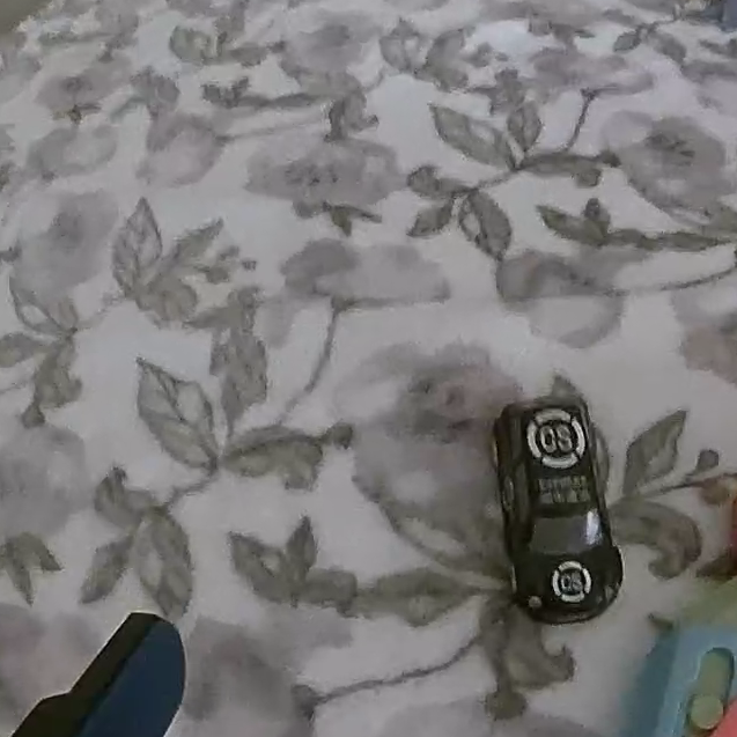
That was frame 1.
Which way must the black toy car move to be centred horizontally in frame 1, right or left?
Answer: left
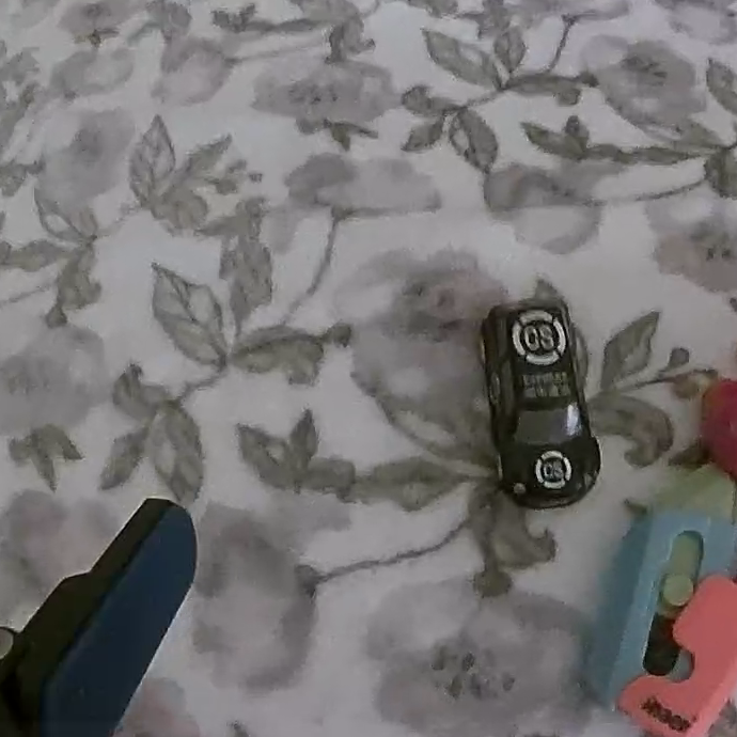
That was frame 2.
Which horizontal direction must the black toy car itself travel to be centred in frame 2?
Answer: left
